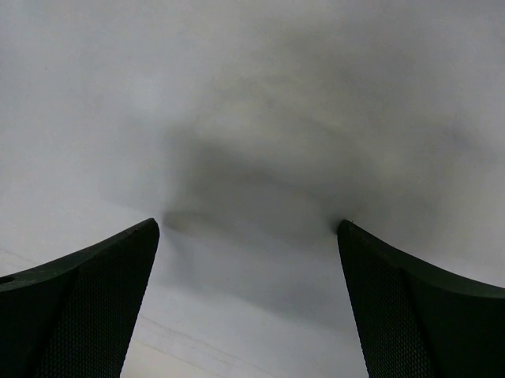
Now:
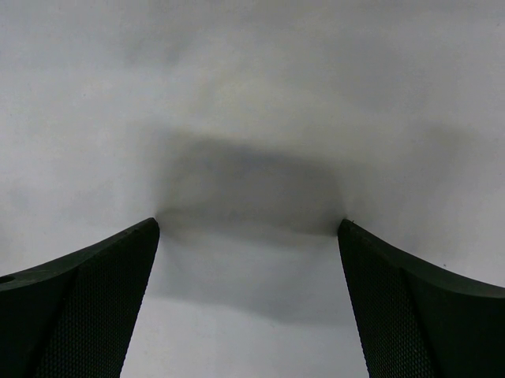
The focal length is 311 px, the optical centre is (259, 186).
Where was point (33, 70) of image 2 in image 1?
out of view
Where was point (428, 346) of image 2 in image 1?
on the gripper
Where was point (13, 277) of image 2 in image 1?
on the gripper
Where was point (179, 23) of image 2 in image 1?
out of view
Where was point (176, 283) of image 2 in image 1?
[263, 105]
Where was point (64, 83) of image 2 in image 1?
out of view
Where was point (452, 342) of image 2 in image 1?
on the gripper
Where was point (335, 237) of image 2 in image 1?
moved
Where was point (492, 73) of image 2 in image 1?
out of view
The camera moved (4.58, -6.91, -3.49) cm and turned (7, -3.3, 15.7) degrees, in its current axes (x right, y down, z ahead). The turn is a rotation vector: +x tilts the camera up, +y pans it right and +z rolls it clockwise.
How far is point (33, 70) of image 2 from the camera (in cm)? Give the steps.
Same point in image 1: out of view, so can't triangulate
Depth by eye ≈ 12.8 cm
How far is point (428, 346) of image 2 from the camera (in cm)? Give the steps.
Same point in image 1: it moves with the camera, so can't triangulate
Depth by eye ≈ 7.0 cm
